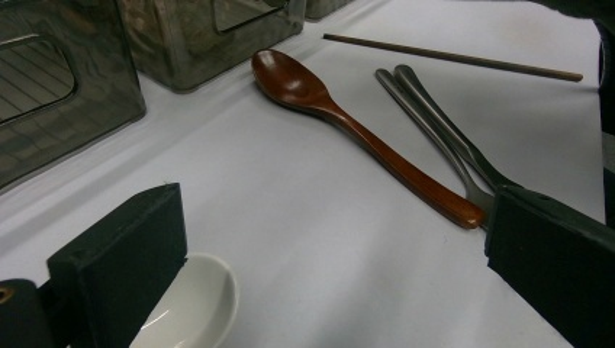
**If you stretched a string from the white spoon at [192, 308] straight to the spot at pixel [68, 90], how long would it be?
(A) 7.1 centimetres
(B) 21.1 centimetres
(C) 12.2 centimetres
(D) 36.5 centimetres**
(C) 12.2 centimetres

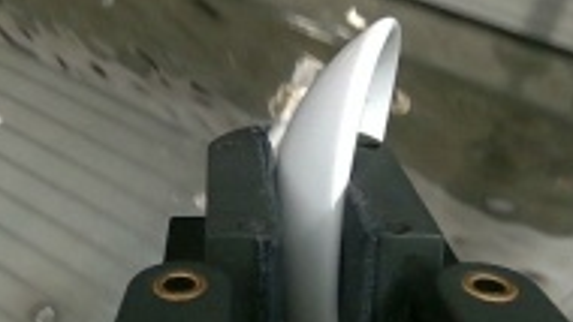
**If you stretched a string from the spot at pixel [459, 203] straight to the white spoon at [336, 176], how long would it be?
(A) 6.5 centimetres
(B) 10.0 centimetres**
(B) 10.0 centimetres

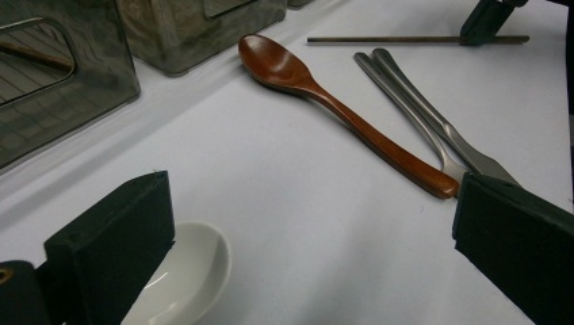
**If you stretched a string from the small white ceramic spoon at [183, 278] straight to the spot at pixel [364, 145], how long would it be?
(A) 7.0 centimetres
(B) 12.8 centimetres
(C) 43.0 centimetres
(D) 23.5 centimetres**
(B) 12.8 centimetres

